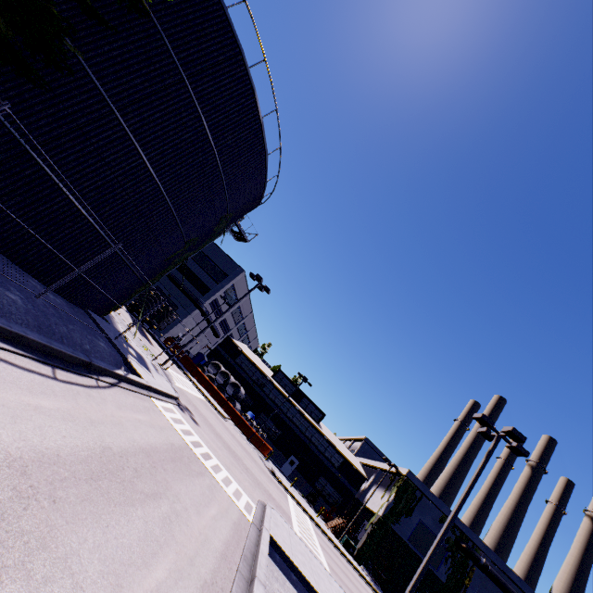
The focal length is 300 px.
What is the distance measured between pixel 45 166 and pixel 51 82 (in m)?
2.64

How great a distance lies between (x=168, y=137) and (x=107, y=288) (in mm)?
7740

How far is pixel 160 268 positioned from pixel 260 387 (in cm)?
3357

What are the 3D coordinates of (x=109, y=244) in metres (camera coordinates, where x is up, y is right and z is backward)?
(2.28, -8.12, -12.89)

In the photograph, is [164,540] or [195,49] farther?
[195,49]

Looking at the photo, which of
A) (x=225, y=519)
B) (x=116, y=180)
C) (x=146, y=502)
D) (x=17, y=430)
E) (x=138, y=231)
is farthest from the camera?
(x=138, y=231)

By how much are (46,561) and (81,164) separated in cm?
1183

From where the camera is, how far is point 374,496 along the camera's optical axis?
3894 centimetres

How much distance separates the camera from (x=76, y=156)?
10.6m

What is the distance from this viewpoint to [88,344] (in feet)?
36.4

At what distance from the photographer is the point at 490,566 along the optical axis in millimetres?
30281

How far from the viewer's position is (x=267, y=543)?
9.84 meters

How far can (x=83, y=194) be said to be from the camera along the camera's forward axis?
11203 mm

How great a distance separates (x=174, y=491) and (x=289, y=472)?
41.6 metres

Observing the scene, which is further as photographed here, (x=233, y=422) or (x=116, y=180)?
(x=233, y=422)

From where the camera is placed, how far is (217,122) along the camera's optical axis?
13453 mm

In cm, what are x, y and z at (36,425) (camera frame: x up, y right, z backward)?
(-222, -447, -510)

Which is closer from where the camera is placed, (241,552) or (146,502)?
(146,502)

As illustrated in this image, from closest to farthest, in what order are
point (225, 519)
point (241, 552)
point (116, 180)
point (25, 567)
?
point (25, 567) → point (241, 552) → point (225, 519) → point (116, 180)

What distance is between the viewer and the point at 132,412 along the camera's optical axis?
9648 millimetres

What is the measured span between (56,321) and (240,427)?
30.3 metres

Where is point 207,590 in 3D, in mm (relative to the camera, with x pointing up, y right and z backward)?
(-5538, -1683, -5582)

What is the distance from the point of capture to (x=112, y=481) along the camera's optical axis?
5730 mm
